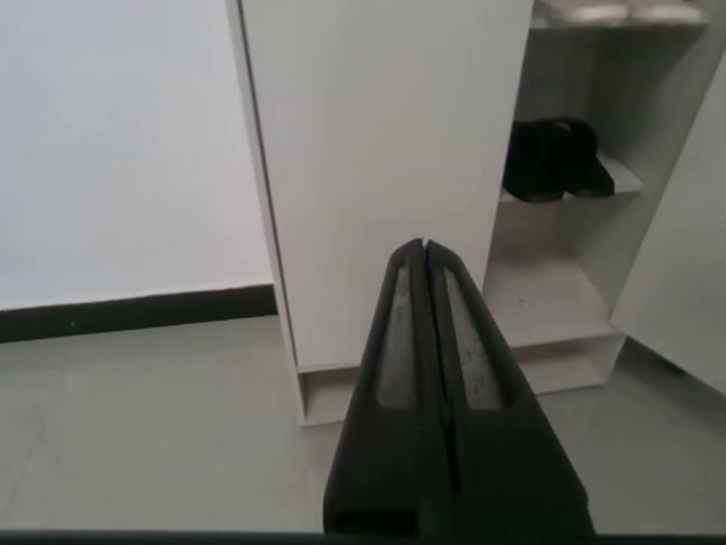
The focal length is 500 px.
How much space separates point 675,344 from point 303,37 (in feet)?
2.02

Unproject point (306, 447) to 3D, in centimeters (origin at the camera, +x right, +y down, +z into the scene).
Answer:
(-8.6, 26.7, 75.0)

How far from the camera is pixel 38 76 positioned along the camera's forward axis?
0.65 metres

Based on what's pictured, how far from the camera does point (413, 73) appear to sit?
43.1 centimetres

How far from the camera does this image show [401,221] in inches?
20.79

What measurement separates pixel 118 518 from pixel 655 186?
2.793ft

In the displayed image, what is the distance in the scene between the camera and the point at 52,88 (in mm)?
663

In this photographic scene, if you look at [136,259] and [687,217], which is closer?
[687,217]

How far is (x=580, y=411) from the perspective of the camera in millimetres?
790

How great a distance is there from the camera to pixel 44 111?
67.9 centimetres

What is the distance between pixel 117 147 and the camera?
0.72 meters

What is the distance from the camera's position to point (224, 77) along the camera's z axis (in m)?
0.68

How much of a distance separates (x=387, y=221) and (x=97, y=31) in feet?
1.47

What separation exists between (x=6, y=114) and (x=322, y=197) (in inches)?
19.35

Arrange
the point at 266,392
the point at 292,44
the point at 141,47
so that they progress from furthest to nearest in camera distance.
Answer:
1. the point at 266,392
2. the point at 141,47
3. the point at 292,44

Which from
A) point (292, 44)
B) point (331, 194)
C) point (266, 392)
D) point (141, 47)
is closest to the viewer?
point (292, 44)

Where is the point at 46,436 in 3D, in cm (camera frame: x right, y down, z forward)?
(-48.8, 25.4, 77.0)

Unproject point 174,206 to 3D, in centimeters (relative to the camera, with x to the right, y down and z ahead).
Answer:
(-29.7, -10.4, 79.0)

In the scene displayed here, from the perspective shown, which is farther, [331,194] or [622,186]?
[622,186]

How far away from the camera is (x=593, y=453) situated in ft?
2.42

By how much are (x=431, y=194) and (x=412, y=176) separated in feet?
0.11

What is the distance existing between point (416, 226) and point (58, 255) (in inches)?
24.42

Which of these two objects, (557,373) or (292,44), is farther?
(557,373)
